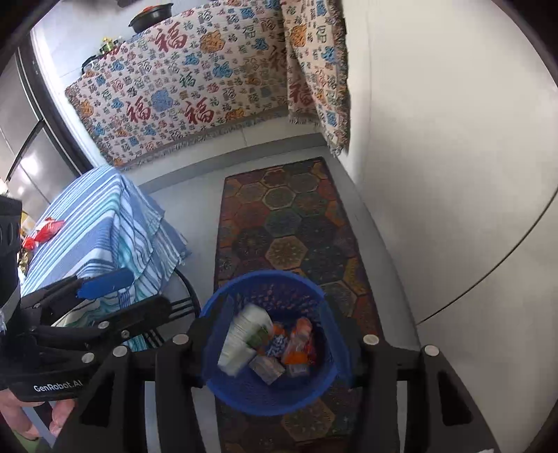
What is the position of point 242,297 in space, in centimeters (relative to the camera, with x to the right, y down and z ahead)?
(-6.7, 11.6, 43.2)

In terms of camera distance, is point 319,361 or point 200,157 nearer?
point 319,361

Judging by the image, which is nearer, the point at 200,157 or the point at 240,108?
the point at 240,108

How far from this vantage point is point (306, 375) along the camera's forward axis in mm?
436

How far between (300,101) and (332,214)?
1.479ft

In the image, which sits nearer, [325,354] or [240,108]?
[325,354]

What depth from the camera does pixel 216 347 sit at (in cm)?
8.0

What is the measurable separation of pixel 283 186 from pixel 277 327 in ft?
1.898

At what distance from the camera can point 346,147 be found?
0.627 metres

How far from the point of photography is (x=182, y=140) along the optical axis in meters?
0.810

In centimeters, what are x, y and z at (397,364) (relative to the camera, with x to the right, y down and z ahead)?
(4.4, 4.4, 5.7)

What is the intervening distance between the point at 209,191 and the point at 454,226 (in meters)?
0.940

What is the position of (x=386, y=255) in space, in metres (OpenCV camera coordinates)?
(0.357, 0.043, 0.617)

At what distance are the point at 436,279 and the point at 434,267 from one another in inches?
0.98

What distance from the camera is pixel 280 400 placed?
31.2 cm

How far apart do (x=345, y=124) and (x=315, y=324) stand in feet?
1.849

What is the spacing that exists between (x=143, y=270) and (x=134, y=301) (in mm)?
69

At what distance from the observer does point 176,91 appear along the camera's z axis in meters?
0.619

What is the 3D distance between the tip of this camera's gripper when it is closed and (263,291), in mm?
316

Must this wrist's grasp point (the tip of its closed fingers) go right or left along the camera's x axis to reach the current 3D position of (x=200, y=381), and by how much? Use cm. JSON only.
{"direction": "left", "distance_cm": 2.5}

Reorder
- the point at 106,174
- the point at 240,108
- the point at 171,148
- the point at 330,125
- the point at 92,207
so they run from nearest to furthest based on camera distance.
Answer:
1. the point at 92,207
2. the point at 106,174
3. the point at 330,125
4. the point at 240,108
5. the point at 171,148

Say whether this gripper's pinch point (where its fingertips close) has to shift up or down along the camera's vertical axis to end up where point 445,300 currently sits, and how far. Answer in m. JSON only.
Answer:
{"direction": "down", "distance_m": 0.069}

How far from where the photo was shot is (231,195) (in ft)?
2.961

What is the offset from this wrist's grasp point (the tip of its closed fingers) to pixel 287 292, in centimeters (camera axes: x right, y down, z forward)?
(2.5, 6.9, 30.7)

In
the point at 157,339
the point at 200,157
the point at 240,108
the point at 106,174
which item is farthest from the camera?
the point at 200,157

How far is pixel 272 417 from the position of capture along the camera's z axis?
0.451 metres

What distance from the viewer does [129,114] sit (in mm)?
632
